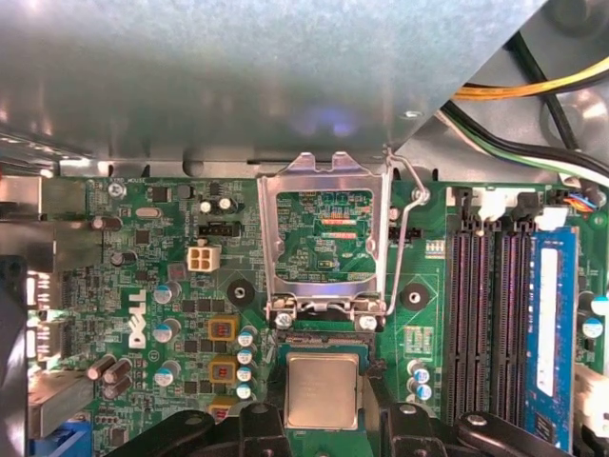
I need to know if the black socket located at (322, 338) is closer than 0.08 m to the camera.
no

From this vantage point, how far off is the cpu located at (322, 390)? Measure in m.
0.152 m

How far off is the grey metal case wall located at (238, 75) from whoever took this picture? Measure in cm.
7.1 cm

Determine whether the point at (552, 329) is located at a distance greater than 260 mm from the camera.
no

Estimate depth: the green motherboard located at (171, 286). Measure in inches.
6.3 in

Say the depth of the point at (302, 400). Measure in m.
0.152 m

